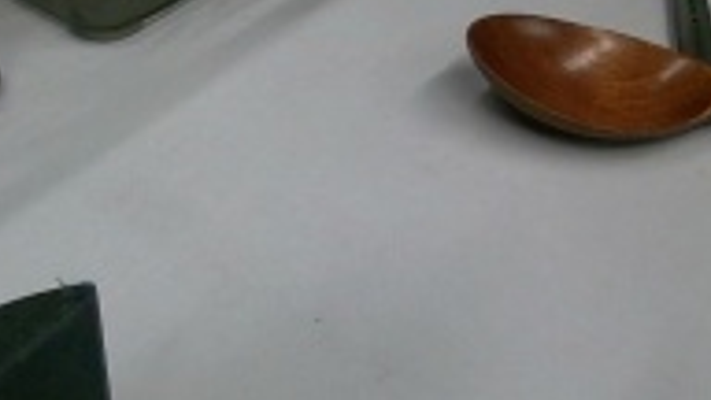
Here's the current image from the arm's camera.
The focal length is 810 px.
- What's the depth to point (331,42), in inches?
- roughly 8.9 inches
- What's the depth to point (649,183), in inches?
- roughly 7.6 inches
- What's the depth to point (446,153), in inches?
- roughly 7.7 inches
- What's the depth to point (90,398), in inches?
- roughly 3.2 inches
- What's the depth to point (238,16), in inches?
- roughly 9.1 inches
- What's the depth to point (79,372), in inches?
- roughly 3.2 inches
